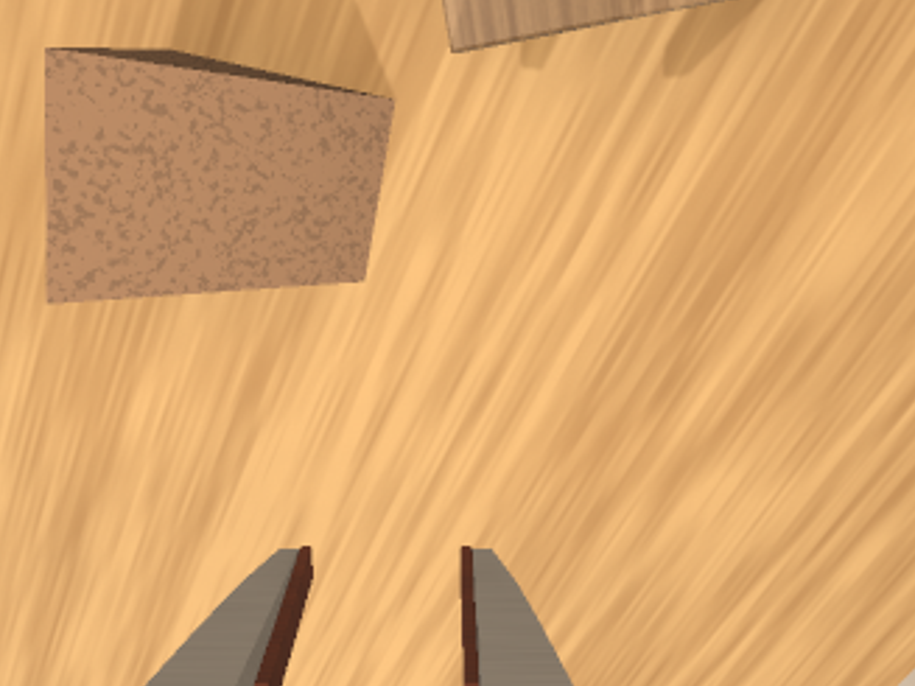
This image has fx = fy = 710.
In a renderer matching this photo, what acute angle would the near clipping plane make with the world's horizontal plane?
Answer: 22°
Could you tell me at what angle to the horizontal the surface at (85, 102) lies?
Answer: 44°
